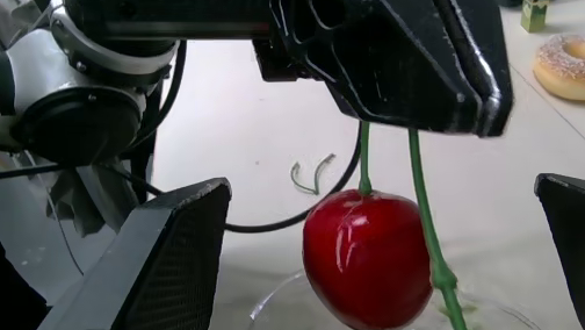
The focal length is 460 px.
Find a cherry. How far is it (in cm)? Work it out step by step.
Position in the image: (367, 258)
Endpoints: (306, 274), (426, 248)
Size in the image = √((426 − 306)² + (274 − 248)²) = 123 px
True size ≈ 2.6 cm
Depth = focal length × true size / size in the image = 460 × 2.6 / 123 = 9.7 cm
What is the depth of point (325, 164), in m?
0.409
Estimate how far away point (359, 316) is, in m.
0.092
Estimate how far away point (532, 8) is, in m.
0.515
